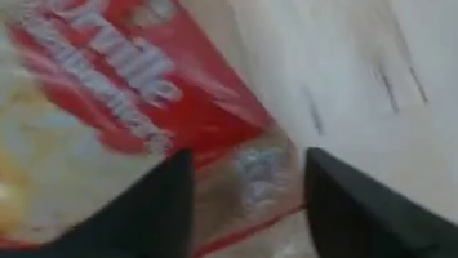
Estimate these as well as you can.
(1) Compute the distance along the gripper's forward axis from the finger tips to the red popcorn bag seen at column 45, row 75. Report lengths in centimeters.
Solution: Around 4.0 centimeters.
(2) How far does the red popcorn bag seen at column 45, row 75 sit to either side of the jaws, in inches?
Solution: Left 2.6 inches.
